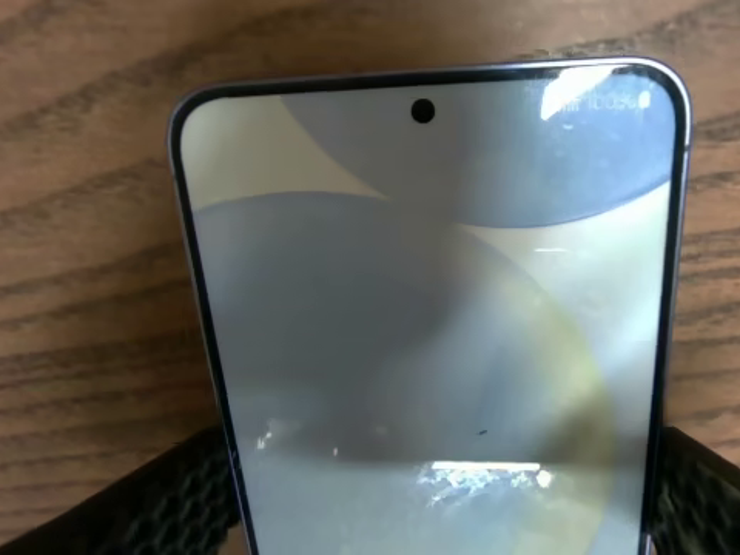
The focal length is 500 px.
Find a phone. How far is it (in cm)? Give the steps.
Pixel: (433, 210)
Endpoints: (199, 306), (672, 306)
Apparent size = 672 − 199 = 473 px
True size ≈ 7.6 cm
Distance = focal length × true size / apparent size = 500 × 7.6 / 473 = 8.0 cm
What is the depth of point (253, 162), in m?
0.074
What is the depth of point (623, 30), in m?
0.075
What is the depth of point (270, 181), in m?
0.075
